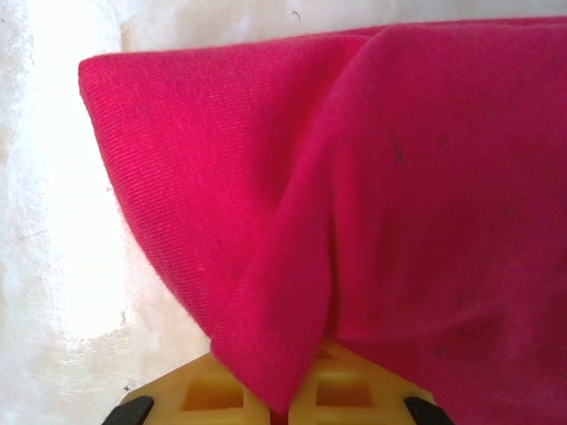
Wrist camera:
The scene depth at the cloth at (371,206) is 8.2 centimeters.
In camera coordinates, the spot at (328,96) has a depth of 7.7 centimeters.
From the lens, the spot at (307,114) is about 7.8 centimeters away.
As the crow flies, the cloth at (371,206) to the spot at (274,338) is 3.6 centimeters.
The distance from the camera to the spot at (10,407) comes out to 9.4 centimeters.
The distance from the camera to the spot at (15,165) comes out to 8.2 centimeters.
